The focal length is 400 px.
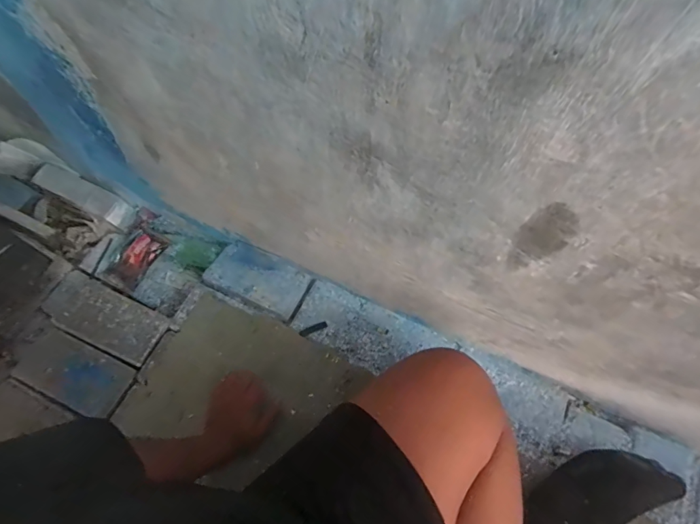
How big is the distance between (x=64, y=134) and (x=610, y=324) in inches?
42.91

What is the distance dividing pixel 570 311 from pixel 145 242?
2.696ft

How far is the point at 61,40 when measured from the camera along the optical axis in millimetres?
549

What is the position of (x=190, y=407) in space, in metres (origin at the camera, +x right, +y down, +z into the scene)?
(-0.287, 0.262, 0.717)

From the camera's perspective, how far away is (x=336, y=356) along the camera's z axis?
757 millimetres

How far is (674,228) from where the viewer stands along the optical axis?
13.94 inches

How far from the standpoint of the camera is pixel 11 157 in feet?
2.877

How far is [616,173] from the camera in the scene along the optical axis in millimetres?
337

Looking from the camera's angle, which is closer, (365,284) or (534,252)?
(534,252)

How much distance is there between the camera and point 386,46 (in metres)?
0.337

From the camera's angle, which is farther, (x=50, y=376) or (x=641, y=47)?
(x=50, y=376)

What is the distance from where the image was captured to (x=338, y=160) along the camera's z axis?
1.614 feet

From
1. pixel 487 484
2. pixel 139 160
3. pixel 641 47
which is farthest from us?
pixel 139 160

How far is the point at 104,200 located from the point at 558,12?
91.9 cm

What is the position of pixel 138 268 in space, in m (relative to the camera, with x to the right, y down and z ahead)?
(-0.464, 0.014, 0.874)

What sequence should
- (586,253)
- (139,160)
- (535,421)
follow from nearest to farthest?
(586,253), (535,421), (139,160)

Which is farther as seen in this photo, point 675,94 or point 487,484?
point 487,484

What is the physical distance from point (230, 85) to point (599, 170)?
404 millimetres

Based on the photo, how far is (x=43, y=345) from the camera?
2.499 feet

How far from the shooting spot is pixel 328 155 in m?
0.492

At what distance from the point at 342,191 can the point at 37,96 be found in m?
0.678

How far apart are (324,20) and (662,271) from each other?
407 millimetres

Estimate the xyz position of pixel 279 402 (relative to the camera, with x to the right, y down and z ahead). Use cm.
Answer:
(-12.6, 25.1, 71.3)
